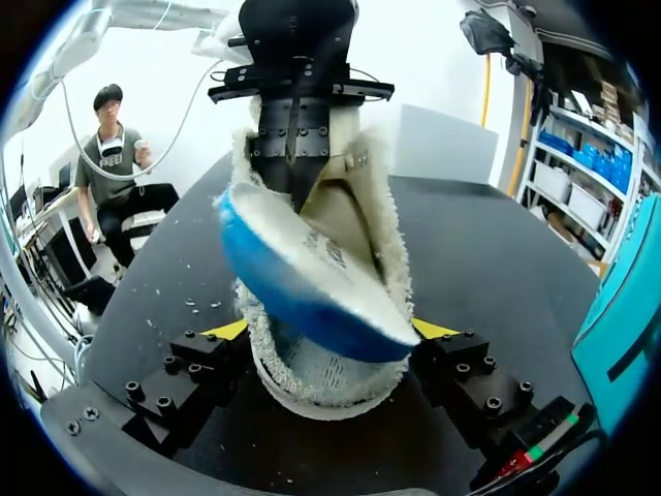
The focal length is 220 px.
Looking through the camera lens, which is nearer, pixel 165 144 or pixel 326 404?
pixel 326 404

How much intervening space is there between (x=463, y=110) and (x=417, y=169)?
178.2 cm

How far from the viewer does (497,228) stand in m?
0.246

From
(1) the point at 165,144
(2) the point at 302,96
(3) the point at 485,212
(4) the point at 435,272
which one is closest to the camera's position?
(2) the point at 302,96

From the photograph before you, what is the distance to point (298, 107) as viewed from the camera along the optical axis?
0.122 meters

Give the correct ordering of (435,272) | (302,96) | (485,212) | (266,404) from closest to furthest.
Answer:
(266,404)
(302,96)
(435,272)
(485,212)

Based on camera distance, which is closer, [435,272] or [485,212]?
[435,272]

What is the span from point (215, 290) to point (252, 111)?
0.444 ft

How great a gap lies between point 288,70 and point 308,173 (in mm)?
78

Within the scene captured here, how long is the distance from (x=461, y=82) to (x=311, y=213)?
6.989 ft

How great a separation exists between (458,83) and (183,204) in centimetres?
212.4

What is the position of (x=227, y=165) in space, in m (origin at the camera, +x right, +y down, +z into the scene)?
(-0.237, -0.181, 0.432)

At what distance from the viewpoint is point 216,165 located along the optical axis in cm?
44.0

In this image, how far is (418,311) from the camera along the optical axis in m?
0.137

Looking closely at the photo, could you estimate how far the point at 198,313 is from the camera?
12.2cm

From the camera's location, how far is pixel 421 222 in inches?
9.52

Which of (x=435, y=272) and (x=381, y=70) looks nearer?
(x=435, y=272)

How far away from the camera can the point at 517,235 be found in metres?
0.238

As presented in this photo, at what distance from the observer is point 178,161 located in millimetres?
1304

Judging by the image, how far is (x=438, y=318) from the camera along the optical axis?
0.429 ft

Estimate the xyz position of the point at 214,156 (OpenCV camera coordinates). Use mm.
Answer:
(-883, -668, 1369)

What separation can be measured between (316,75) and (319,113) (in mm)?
30

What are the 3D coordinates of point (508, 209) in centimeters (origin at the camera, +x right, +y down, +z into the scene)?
(34.6, -7.1, 32.0)
